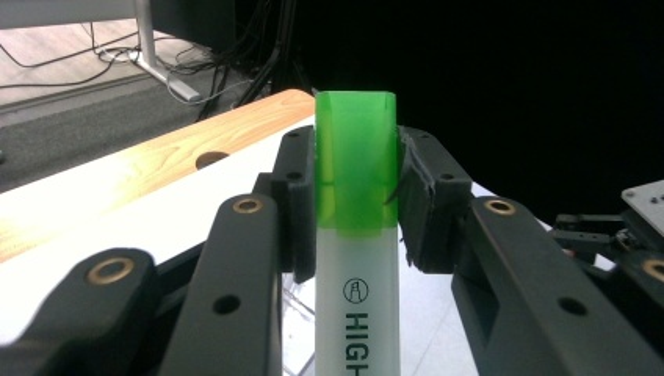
[request] Which is the closer of the two, pixel (21, 96) or pixel (121, 28)?
Options: pixel (121, 28) | pixel (21, 96)
[reply] pixel (21, 96)
[request] which is deeper pixel (143, 290) or pixel (32, 312)
Options: pixel (143, 290) | pixel (32, 312)
[reply] pixel (32, 312)
[request] i need the depth for pixel (310, 347)
Options: 10.8 inches | 17.5 inches
[reply] 10.8 inches
[request] Work out how far pixel (213, 196) is from the camera's viewpoint.
Options: 14.6 inches | 46.3 inches | 8.2 inches | 26.0 inches
[reply] 14.6 inches
[request] Pixel (581, 223) — depth?
Options: 5.6 inches | 13.0 inches | 8.5 inches
[reply] 13.0 inches
